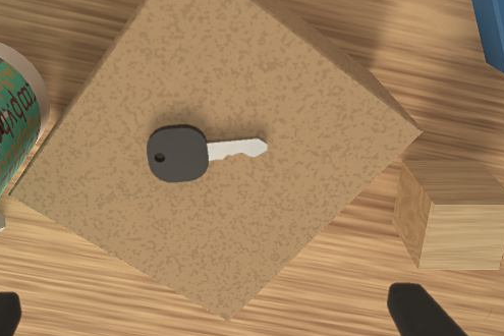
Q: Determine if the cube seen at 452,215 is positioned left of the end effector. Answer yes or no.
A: No
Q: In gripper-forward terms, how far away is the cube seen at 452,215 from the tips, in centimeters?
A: 10.0
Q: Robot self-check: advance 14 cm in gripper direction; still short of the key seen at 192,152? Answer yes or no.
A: No
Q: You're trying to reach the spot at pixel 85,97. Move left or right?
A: left
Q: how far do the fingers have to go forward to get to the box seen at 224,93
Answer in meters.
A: 0.075
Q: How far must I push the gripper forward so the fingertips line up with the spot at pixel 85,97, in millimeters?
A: 76
